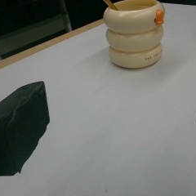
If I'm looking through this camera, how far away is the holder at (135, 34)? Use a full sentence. In this image, the depth of the holder at (135, 34) is roughly 28.2 cm.
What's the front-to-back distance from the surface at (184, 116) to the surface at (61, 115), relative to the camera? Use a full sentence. Behind the surface at (184, 116), at a greater camera distance, sits the surface at (61, 115), by 4.1 cm.
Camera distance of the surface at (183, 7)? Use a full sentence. Seen from the camera, the surface at (183, 7) lies at a depth of 57.6 cm.
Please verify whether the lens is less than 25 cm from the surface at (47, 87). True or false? false
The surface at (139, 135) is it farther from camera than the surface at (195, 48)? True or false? false
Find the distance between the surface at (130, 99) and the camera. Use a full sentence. Measured from the camera, the surface at (130, 99) is 26.2 cm away.
